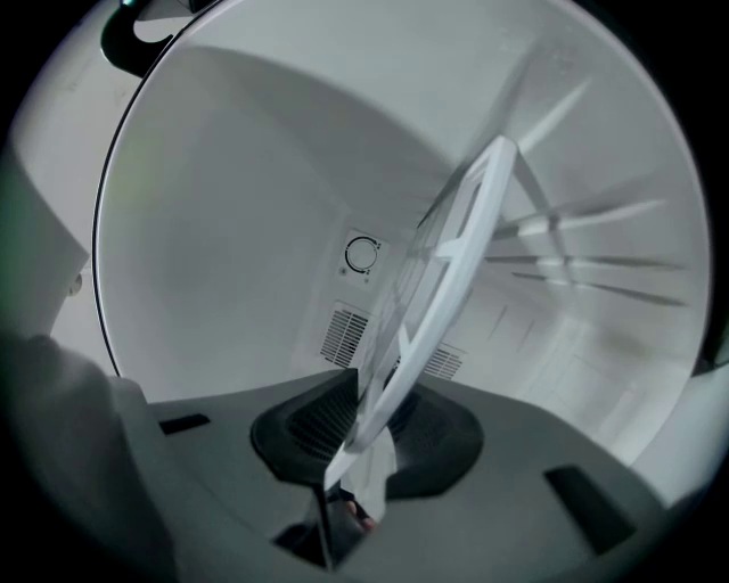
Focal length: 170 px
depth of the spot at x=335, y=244 Roughly 0.216 metres.
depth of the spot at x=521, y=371 Roughly 0.209 metres.
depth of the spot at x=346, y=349 Roughly 0.242 metres.
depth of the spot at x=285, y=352 Roughly 0.226 metres.
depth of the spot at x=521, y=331 Roughly 0.201 metres.
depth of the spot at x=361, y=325 Roughly 0.232 metres.
